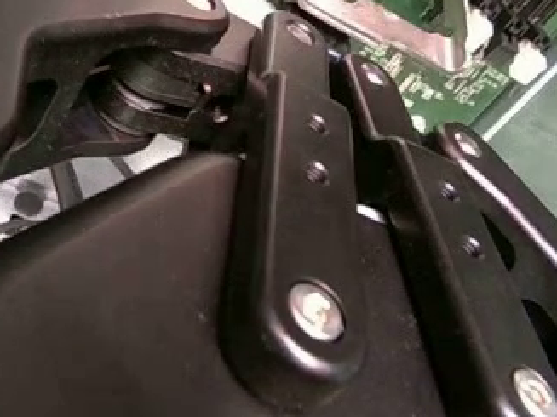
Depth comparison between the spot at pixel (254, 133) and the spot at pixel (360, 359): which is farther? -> spot at pixel (254, 133)
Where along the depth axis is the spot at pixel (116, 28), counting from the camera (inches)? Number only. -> 3.9
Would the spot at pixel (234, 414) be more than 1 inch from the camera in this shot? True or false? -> True
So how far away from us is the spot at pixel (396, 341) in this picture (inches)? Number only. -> 3.3
